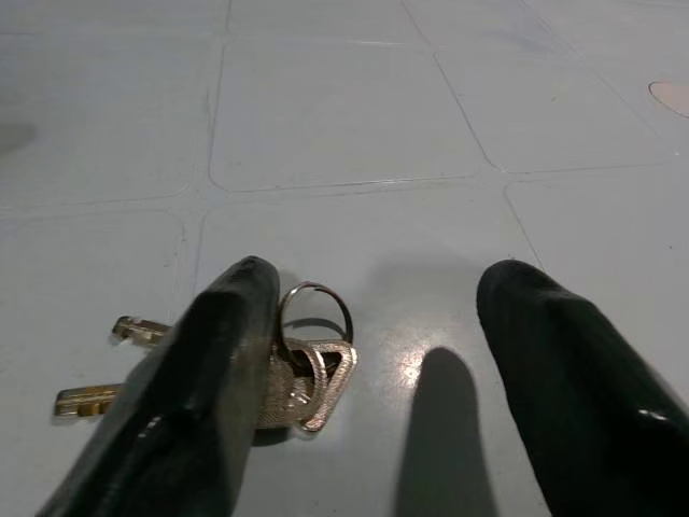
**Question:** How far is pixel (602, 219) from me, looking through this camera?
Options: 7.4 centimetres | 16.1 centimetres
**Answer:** 16.1 centimetres

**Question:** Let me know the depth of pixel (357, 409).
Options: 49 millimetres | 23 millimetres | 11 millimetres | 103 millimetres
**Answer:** 103 millimetres

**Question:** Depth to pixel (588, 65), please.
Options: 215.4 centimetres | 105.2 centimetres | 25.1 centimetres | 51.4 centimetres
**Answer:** 25.1 centimetres

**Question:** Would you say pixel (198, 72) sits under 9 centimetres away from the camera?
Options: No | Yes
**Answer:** No

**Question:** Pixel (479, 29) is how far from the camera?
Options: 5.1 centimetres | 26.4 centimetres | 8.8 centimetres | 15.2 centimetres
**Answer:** 26.4 centimetres

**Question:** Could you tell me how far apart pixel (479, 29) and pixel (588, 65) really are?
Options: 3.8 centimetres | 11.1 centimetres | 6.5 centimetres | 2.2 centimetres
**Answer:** 6.5 centimetres

